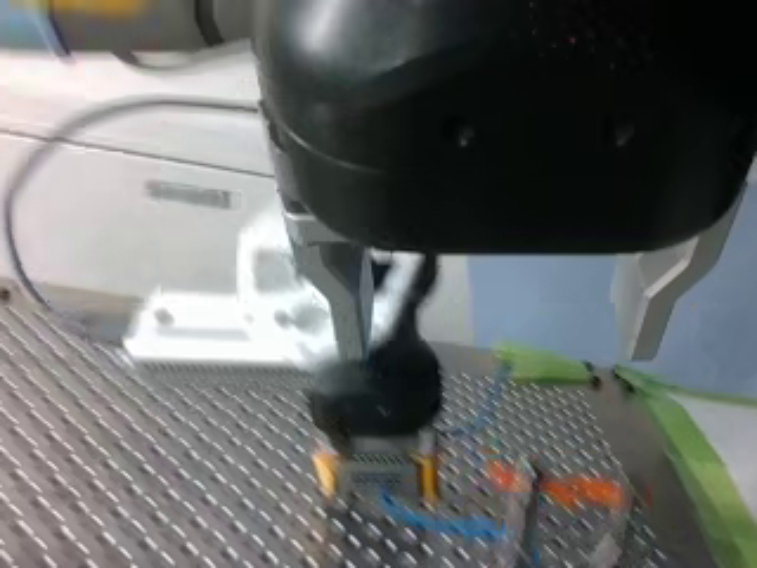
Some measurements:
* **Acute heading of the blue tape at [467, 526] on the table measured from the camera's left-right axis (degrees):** 1°
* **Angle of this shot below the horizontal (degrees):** 20°
